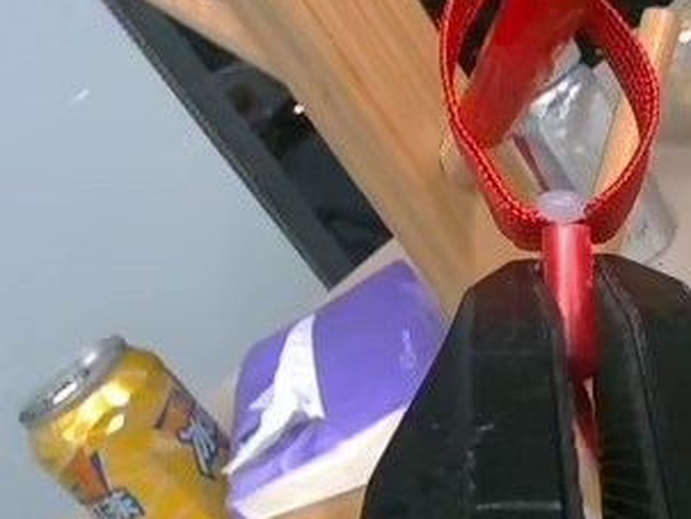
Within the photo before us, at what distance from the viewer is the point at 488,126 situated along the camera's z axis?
0.13 metres

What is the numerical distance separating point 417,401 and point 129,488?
0.35 meters

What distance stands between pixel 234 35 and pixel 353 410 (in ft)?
0.67

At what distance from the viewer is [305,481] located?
35.8 cm

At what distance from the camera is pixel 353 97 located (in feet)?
0.51

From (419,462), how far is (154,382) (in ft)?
1.15

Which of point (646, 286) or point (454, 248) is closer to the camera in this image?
point (646, 286)

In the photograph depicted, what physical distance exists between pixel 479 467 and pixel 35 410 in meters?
0.37

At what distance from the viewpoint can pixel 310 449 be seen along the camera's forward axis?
35.7 centimetres

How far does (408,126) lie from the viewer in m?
0.16

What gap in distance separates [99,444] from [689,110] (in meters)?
0.36

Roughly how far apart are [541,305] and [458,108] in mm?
43

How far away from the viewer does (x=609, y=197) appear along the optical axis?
3.95 inches

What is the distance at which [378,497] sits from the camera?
69mm

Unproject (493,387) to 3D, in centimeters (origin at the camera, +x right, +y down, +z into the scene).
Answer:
(1.2, 1.0, 7.3)

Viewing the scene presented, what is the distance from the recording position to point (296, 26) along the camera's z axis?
0.15 meters

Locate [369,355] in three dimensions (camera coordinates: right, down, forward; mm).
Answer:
(11, 40, 377)

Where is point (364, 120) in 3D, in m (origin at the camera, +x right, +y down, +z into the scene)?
(0.004, -0.024, 0.158)

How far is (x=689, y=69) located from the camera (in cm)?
47.4
